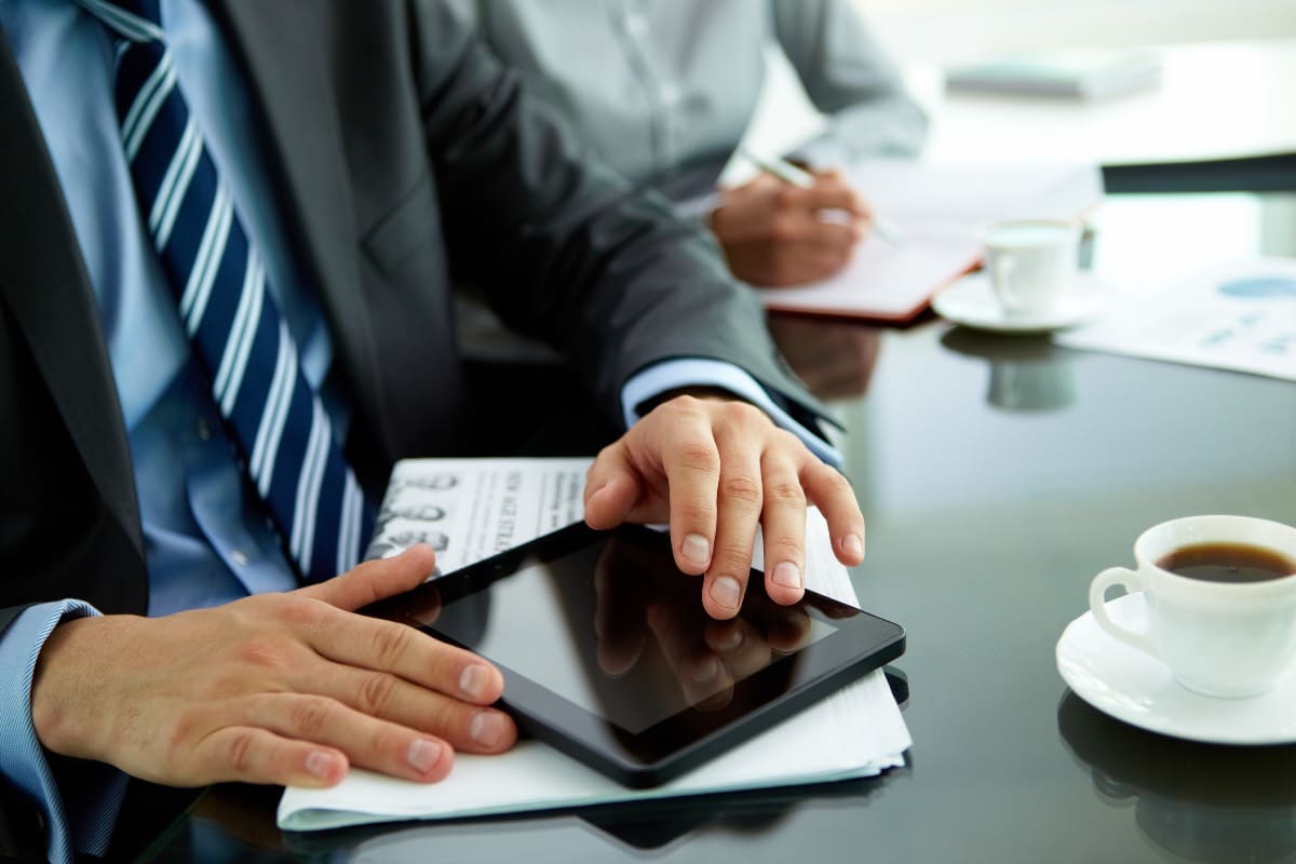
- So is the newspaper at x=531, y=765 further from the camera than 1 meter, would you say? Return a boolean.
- false
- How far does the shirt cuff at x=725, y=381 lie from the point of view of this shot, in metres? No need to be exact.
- about 0.85 meters
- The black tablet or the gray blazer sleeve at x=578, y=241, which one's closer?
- the black tablet
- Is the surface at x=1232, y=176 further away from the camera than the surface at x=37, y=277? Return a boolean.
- true
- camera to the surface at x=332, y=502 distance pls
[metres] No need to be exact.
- about 0.95 meters
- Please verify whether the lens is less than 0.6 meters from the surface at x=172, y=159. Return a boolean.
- false
